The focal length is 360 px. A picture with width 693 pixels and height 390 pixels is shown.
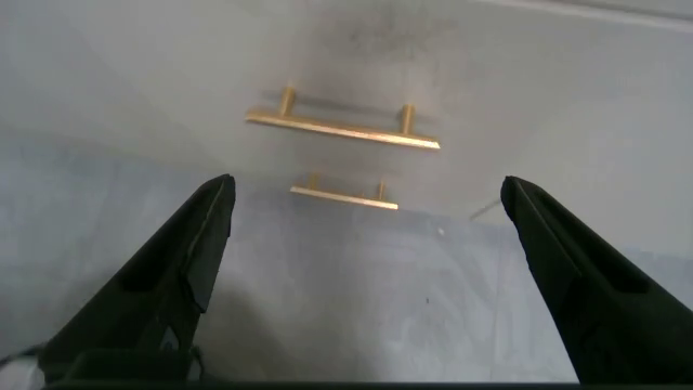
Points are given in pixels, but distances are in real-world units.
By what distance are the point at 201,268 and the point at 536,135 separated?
0.265m

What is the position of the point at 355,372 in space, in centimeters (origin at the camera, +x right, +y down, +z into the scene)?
(1.9, 31.0, 61.5)

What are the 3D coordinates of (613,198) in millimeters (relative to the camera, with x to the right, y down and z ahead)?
(281, 5, 368)

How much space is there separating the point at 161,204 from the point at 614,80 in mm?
716

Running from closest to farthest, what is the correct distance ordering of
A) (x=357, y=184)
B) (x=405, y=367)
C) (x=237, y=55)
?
(x=237, y=55) → (x=357, y=184) → (x=405, y=367)

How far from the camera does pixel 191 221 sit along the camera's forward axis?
0.343 ft

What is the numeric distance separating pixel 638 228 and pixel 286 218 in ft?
1.751

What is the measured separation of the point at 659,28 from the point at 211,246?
215mm

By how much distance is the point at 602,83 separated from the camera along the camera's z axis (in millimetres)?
204

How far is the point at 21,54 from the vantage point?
299mm

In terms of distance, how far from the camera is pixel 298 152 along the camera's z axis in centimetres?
39.0

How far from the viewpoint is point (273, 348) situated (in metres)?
0.626

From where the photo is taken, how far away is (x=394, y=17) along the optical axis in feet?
0.601

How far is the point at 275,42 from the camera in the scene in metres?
0.220

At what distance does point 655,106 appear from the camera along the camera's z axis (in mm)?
217

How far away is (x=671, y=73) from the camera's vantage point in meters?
0.189

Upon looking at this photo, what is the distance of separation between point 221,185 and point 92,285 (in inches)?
28.00

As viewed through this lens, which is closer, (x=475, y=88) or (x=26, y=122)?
(x=475, y=88)

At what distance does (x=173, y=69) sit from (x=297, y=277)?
452 millimetres

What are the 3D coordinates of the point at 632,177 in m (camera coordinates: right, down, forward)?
(0.258, -0.015, 0.315)

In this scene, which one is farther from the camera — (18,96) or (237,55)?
(18,96)

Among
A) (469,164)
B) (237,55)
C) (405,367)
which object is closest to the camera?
(237,55)
